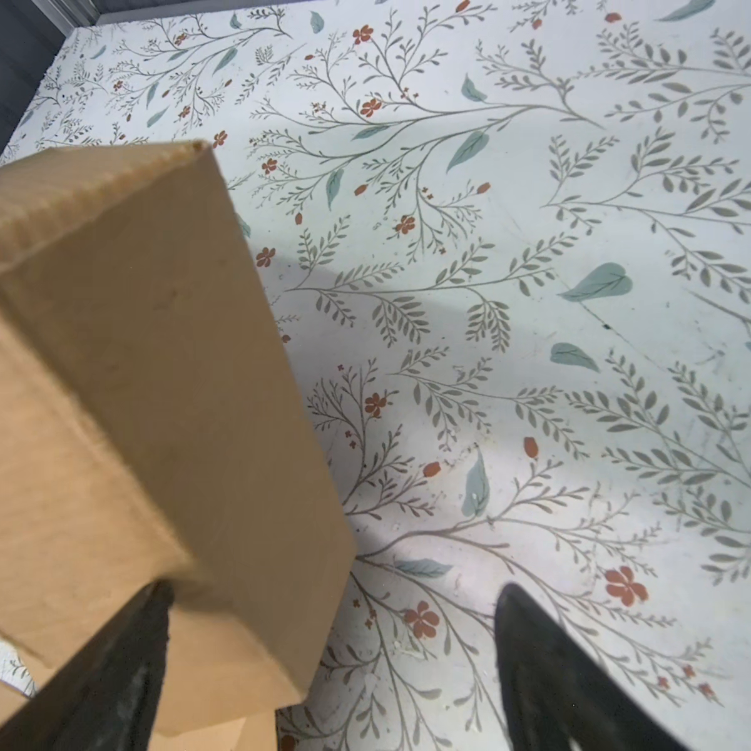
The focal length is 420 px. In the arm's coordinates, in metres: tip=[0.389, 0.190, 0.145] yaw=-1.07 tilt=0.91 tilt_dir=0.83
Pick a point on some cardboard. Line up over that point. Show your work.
Cardboard: at (54, 439)
Where the gripper would land: (438, 578)
Offset right in the picture ≈ -0.031 m
Offset up in the picture ≈ 0.028 m
Picture right, in the arm's axes = (cos(yaw), sin(yaw)) = (cos(-1.07), sin(-1.07)) = (0.480, -0.877)
Picture up, in the arm's axes = (-sin(yaw), cos(yaw)) = (0.877, 0.480)
Move = offset right × picture right + offset up × picture up = -0.031 × (0.480, -0.877) + 0.028 × (0.877, 0.480) = (0.010, 0.041) m
Goal = tip + move = (0.389, 0.190) + (0.010, 0.041) = (0.399, 0.231) m
Length of the move = √(0.010² + 0.041²) = 0.042 m
Lined up to begin with (within 0.02 m)? 0.042 ≥ 0.02, so no
